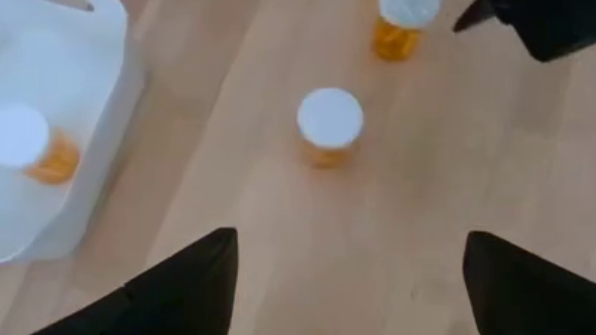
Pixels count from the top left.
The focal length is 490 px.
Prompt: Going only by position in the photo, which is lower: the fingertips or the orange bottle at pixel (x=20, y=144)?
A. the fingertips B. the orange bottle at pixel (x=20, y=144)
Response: A. the fingertips

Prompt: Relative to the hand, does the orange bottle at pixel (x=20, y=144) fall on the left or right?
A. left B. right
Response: A. left

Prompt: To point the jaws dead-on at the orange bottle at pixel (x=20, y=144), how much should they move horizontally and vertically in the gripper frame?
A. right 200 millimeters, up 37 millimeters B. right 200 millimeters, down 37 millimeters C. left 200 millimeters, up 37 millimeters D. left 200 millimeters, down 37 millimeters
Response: D. left 200 millimeters, down 37 millimeters

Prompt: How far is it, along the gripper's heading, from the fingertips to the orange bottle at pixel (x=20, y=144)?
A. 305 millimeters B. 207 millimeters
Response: B. 207 millimeters

